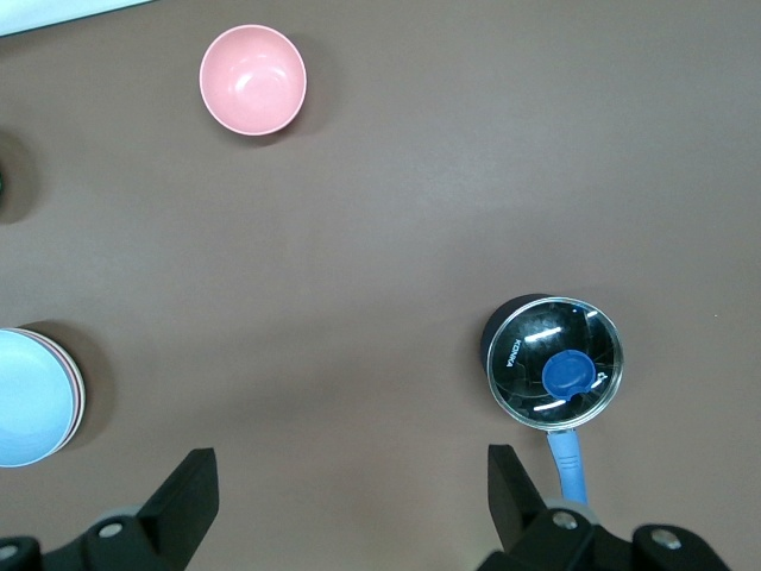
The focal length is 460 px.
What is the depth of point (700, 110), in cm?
61.1
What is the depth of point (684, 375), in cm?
65.4
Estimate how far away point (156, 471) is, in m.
0.694
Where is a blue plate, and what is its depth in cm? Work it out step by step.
Pixel: (26, 399)
Opposite edges: (37, 342), (37, 460)
Apparent size = 460 − 342 = 118 px
Real size ≈ 16.7 cm
Distance from the camera = focal length × real size / apparent size = 460 × 16.7 / 118 = 65.1 cm
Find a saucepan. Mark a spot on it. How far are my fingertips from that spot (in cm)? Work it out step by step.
Where the fingertips would meet: pixel (353, 454), depth ≈ 16.4 cm
Saucepan: pixel (553, 363), depth ≈ 55.2 cm
Ahead = object depth − fingertip depth = 55.2 − 16.4 = 38.8 cm
Right of the fingertips ≈ 21.5 cm
Down from the fingertips ≈ 3.2 cm
Total distance = √(ahead² + right² + down²) = √(38.8² + 21.5² + 3.2²) = 44.5 cm
